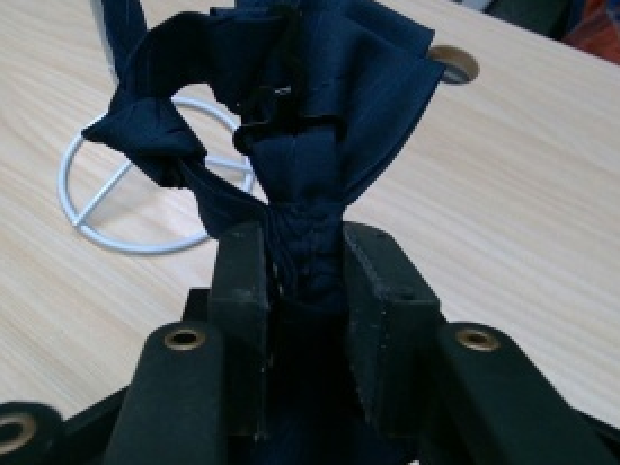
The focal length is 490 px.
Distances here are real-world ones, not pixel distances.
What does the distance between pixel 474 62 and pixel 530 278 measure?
20.4cm

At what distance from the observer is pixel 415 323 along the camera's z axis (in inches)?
2.89

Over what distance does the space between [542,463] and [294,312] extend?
0.047 metres

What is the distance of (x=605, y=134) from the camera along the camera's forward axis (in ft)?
1.301

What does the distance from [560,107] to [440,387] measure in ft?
1.320

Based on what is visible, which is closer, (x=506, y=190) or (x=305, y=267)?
(x=305, y=267)

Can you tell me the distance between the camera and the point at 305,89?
0.100m

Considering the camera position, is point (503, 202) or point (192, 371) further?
point (503, 202)

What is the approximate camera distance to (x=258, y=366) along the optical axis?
73 mm

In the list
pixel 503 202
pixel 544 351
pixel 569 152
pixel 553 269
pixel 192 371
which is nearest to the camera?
pixel 192 371

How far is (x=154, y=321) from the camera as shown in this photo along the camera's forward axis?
11.20 inches

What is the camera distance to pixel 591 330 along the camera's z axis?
310mm

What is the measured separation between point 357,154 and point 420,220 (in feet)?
0.813

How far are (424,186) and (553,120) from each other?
12.8 centimetres

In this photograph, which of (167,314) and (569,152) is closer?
(167,314)

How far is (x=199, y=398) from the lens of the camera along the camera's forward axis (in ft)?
0.186

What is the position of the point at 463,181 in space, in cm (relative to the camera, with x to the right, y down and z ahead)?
(10.8, -3.6, 36.1)

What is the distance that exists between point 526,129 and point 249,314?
0.375 metres

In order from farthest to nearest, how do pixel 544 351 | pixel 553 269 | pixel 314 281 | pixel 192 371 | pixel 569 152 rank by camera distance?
1. pixel 569 152
2. pixel 553 269
3. pixel 544 351
4. pixel 314 281
5. pixel 192 371

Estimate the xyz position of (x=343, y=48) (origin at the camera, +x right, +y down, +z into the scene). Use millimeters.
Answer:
(7, -37, 101)

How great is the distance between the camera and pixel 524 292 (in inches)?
12.55

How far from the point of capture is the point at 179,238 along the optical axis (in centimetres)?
31.5

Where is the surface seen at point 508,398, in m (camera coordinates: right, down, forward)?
(0.023, 0.020, 0.060)
